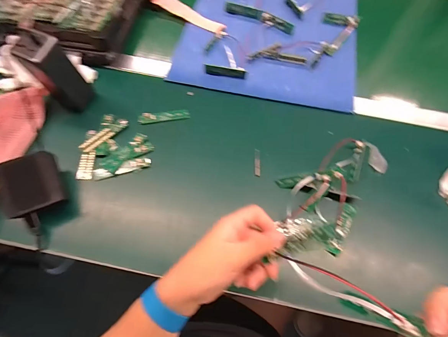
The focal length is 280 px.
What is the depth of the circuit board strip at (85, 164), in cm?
44.6
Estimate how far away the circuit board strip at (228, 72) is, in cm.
53.7
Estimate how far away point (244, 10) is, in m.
0.614
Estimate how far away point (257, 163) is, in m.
0.464
